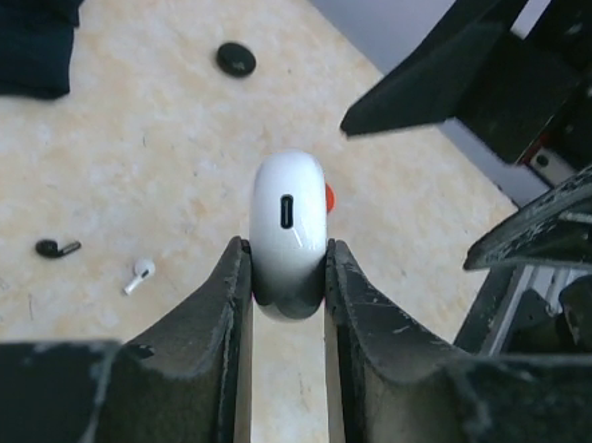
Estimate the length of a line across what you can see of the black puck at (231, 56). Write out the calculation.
Real span ≈ 4.8 cm
Opposite edges: (220, 45), (250, 74)
Span in pixels = sqrt((250 - 220)^2 + (74 - 45)^2) = 42 px
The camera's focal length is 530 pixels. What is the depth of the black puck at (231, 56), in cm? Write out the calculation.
Distance = focal length * real span / span in pixels = 530 * 4.8 / 42 = 60.6 cm
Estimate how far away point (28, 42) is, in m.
0.454
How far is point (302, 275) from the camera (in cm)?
13.0
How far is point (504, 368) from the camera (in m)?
0.037
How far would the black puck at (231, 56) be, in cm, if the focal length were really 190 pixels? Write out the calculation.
Distance = focal length * real span / span in pixels = 190 * 4.8 / 42 = 21.7 cm
